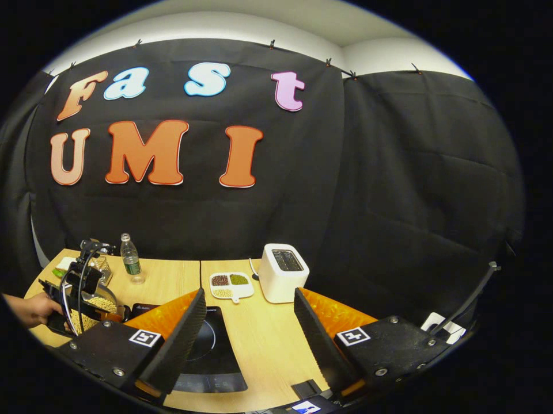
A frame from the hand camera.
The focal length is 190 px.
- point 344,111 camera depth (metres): 0.947
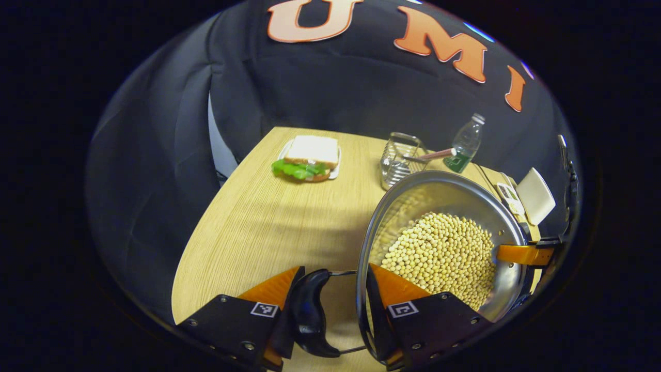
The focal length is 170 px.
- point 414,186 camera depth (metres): 0.163
